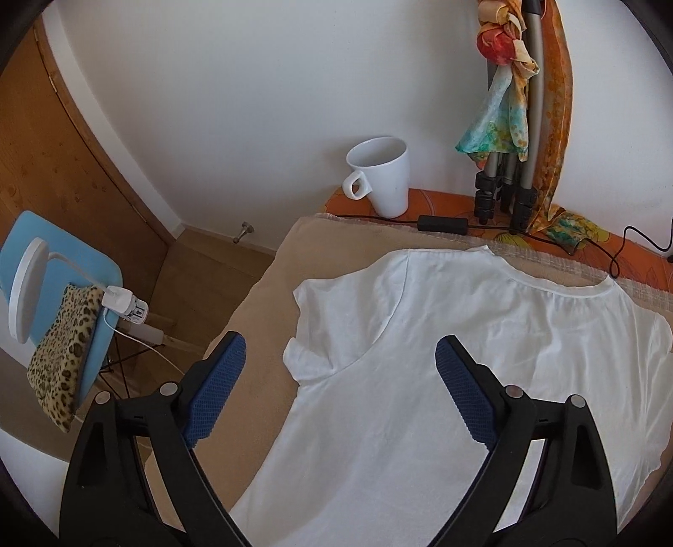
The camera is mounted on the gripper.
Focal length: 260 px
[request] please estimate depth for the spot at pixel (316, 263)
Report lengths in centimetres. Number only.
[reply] 34.6
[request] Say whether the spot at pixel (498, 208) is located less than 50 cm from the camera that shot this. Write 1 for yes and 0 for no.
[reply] 1
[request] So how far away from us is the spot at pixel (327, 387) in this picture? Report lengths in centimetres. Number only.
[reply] 22.9
